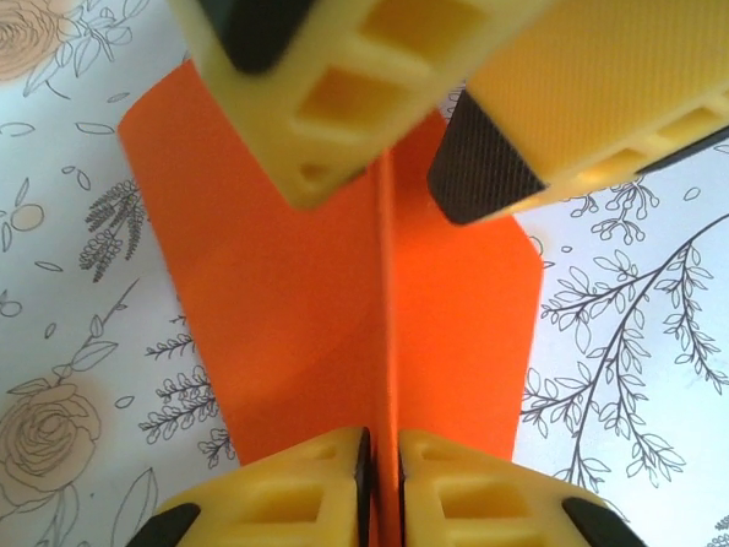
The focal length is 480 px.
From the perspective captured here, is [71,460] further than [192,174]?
No

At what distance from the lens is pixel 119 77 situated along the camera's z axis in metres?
0.16

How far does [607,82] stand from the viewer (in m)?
0.07

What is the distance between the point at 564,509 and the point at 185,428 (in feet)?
0.31

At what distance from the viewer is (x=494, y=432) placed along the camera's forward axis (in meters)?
0.12

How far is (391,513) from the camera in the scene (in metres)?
0.08

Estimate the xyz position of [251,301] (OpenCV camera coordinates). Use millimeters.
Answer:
(-31, 8, 131)

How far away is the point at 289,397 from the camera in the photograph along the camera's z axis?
12.1cm

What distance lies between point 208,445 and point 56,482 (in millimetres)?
37

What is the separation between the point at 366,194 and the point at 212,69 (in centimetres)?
9.3

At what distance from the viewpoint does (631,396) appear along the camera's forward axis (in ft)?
0.41

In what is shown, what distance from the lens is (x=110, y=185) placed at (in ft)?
0.48

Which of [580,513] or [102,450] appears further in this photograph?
[102,450]

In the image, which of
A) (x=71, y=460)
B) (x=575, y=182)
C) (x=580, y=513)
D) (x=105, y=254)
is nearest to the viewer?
(x=580, y=513)

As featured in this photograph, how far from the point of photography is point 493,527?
0.06m

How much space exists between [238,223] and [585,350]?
0.10 meters

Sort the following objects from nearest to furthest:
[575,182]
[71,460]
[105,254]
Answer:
[575,182] → [71,460] → [105,254]

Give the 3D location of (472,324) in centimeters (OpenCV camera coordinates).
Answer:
(2.9, 1.4, 12.9)

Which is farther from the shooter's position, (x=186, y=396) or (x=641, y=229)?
(x=641, y=229)

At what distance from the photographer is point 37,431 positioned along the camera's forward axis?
120 millimetres

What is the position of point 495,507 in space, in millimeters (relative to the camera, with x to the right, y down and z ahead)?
(20, 35, 70)

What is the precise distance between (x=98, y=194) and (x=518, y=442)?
5.51 inches

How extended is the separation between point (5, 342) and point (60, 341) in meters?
0.01
